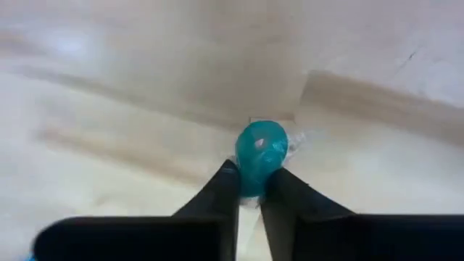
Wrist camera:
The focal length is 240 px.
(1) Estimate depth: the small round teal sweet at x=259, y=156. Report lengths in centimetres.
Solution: about 9.1 centimetres
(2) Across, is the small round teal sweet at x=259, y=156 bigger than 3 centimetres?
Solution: no
